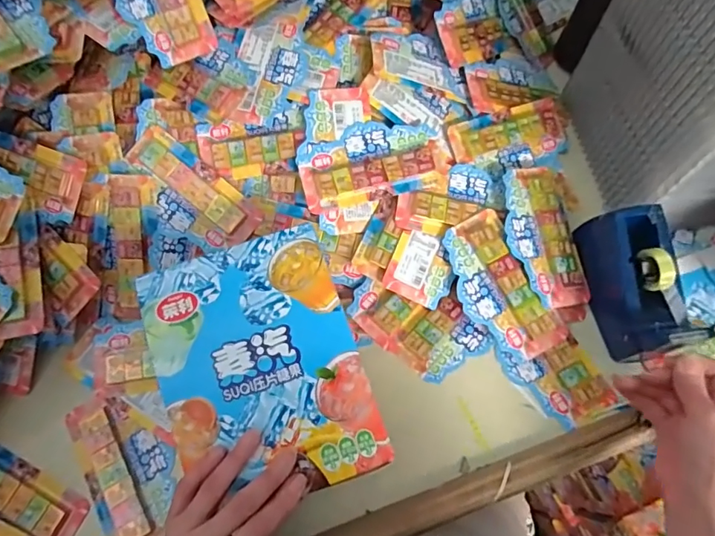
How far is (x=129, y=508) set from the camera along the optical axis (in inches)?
16.08

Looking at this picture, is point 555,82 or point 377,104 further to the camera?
point 555,82

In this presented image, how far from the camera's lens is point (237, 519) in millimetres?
322

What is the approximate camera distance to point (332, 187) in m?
0.46

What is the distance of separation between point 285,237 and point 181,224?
13.3 cm

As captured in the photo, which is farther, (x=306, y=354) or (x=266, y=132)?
(x=266, y=132)

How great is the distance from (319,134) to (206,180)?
0.12 m

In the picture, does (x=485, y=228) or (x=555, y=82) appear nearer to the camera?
(x=485, y=228)

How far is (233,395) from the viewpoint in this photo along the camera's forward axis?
1.161 ft

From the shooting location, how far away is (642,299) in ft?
1.45

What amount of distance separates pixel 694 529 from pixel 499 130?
376mm

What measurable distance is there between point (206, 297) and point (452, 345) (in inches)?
9.66

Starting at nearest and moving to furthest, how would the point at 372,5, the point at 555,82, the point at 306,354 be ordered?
1. the point at 306,354
2. the point at 372,5
3. the point at 555,82

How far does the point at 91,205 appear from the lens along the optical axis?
0.44m

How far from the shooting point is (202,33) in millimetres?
446

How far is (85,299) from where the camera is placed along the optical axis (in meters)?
0.44

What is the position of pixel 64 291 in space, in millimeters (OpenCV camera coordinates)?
(-285, 22, 437)

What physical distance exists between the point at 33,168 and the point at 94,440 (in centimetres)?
26.5

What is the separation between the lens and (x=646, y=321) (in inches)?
17.39

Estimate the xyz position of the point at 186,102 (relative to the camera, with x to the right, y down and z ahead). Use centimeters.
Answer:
(-17.1, -16.6, 44.7)

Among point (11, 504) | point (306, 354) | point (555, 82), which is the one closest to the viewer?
point (306, 354)

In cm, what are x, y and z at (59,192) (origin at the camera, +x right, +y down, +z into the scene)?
(-28.5, -7.3, 42.6)

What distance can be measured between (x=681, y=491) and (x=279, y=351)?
0.31 m
